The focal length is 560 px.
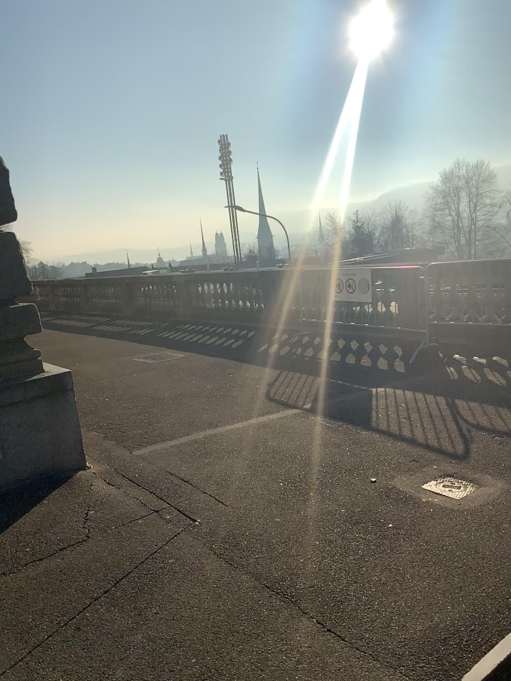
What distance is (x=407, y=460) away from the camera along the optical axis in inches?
148

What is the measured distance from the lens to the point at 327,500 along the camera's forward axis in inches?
129

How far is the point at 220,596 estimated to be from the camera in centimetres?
244

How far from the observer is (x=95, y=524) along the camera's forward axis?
3.17 meters

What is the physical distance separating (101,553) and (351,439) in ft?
7.04

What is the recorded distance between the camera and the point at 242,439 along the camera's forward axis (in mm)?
4418

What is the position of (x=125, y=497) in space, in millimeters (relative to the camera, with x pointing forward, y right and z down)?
(3480, -799, 1018)

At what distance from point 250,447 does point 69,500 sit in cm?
135

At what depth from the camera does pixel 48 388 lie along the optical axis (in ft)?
12.8

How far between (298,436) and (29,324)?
7.05 ft

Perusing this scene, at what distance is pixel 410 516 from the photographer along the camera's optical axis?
3.01 m

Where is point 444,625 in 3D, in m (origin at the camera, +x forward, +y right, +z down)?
(2.15, 0.73, 1.12)

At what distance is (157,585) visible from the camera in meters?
2.55

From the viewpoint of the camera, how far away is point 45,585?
8.55ft

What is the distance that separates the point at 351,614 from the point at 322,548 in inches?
20.5

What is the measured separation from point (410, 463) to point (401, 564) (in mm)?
1207

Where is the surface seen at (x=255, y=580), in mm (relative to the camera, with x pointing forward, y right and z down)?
(2543, 5, 1117)
